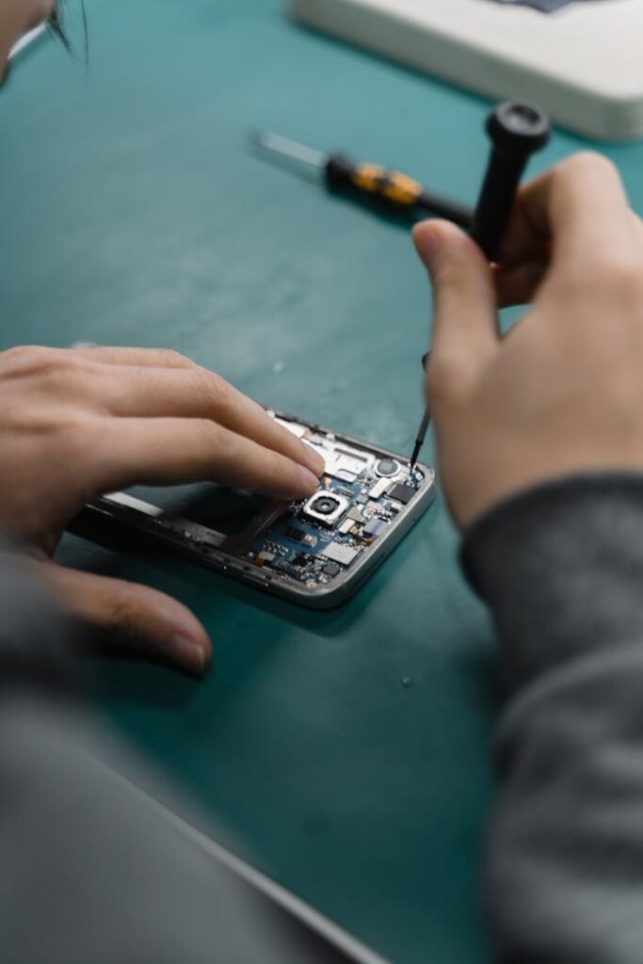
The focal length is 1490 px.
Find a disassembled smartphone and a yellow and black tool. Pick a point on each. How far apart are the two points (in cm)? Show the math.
Disassembled smartphone: pixel (286, 532), depth ≈ 55.5 cm
Yellow and black tool: pixel (368, 181), depth ≈ 70.7 cm
Gap in the image plane ≈ 16.6 cm
Depth gap = 70.7 - 55.5 = 15.2 cm
Distance = √(gap in the image plane² + depth gap²) = √(16.6² + 15.2²) = 22.5 cm
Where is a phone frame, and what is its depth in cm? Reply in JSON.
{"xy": [244, 568], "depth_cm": 54.1}
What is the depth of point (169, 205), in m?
0.72
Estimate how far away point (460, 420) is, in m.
0.44
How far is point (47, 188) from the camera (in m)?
0.73
